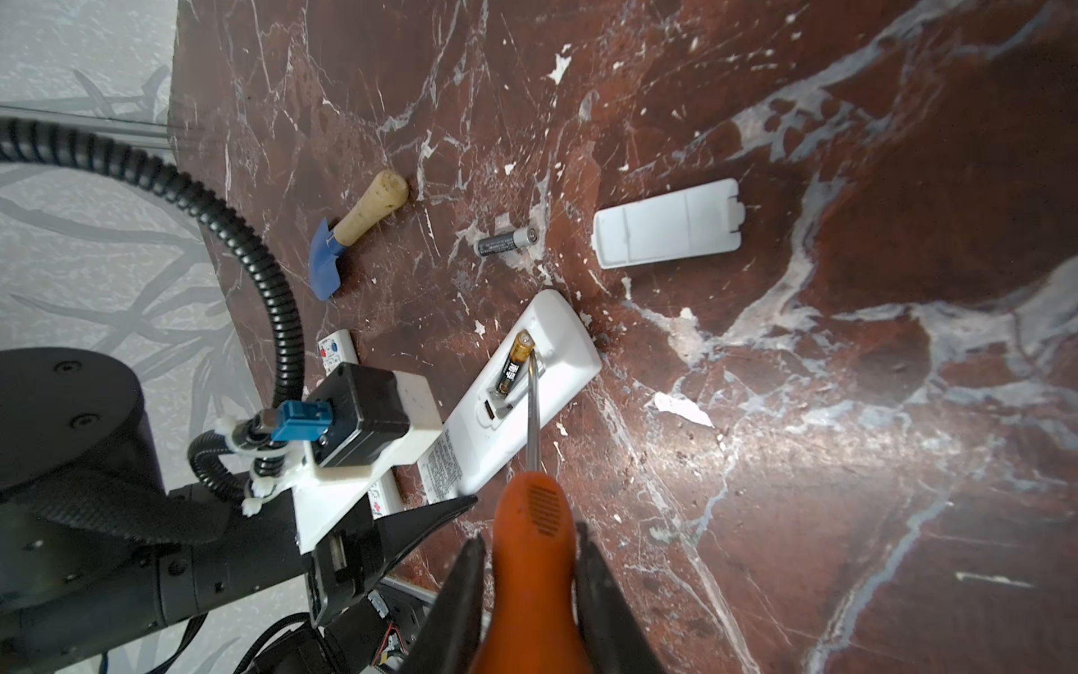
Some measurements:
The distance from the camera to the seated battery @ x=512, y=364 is 20.4 cm.
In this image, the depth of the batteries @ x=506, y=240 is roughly 21.8 cm.
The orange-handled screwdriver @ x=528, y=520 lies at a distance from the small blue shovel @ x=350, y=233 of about 27.5 cm.
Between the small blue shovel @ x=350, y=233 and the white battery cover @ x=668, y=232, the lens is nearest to the white battery cover.
